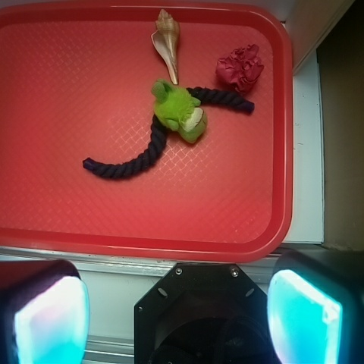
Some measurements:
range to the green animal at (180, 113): 26 cm
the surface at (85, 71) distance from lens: 30 cm
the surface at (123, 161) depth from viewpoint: 29 cm
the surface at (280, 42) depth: 30 cm
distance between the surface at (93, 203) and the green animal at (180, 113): 14 cm
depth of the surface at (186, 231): 28 cm
